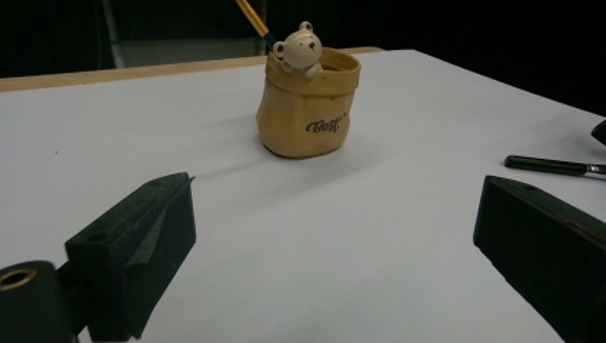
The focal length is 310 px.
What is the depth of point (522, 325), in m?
0.165
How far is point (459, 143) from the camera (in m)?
0.329
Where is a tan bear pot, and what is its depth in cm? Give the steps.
Pixel: (306, 103)
Edges: (263, 94), (349, 110)
Size in pixels = √((349 - 263)² + (110 - 94)²) = 87 px
Real size ≈ 7.3 cm
Distance from the camera = focal length × real size / size in pixels = 310 × 7.3 / 87 = 26.0 cm
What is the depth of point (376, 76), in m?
0.484
